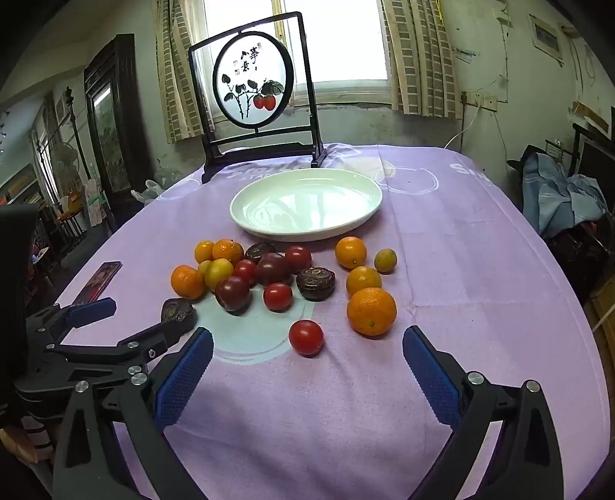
Determine whether the point at [240, 396] or the point at [347, 107] is closer to the camera. the point at [240, 396]
what is distance of the point at [493, 174] to the camera
Give it in inches. approximately 37.6 inches
Is the point at [425, 414] more in the foreground than the point at [363, 135]? yes
Need depth of the point at [356, 257] from the camera. Give it in inches. approximately 10.4 inches
Measure how far the point at [347, 107] and the point at [493, 174] are from each other. Give it in inches. approximately 34.9 inches
What's the camera's distance to the point at [484, 157] in inches? approximately 36.2 inches
